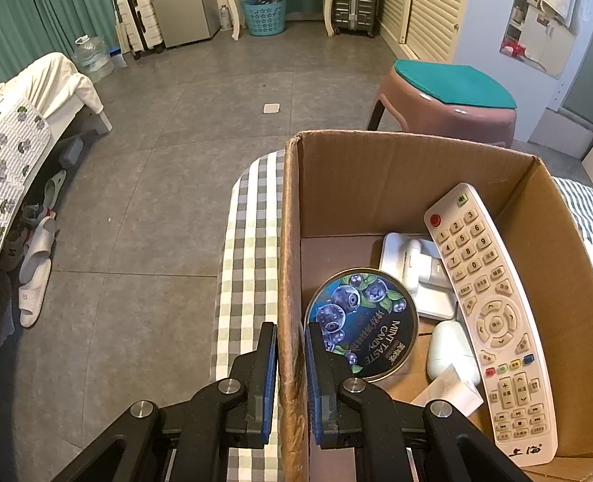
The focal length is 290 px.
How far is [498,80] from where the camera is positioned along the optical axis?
0.885m

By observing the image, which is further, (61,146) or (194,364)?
(61,146)

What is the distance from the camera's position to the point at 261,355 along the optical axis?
89mm

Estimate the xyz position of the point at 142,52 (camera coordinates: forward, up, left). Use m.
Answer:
(1.871, 1.741, 1.363)

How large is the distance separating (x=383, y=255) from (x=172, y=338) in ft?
2.291

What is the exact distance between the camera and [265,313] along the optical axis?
0.218 meters

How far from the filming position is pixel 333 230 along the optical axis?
0.227m

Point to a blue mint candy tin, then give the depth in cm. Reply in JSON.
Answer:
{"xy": [361, 322], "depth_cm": 17.1}

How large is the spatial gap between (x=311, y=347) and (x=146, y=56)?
2798 mm

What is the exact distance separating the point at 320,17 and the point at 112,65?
6.306 ft

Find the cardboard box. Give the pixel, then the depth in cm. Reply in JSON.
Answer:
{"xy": [289, 238], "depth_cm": 12.4}

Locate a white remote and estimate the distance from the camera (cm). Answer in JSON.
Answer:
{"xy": [488, 307], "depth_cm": 15.8}

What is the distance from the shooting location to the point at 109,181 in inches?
41.20

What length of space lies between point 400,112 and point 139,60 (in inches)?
96.76

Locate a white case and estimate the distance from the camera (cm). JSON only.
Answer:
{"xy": [448, 350], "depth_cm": 17.3}

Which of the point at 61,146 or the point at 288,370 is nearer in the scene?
the point at 288,370

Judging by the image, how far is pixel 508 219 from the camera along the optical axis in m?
0.185

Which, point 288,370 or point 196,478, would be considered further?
point 288,370

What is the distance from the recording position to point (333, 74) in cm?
140.2

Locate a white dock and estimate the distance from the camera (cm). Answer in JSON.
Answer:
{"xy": [416, 268], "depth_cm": 19.6}

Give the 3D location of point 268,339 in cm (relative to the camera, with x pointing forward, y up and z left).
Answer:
(9.9, -3.6, 1.0)

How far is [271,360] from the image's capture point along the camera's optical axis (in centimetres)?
9.0
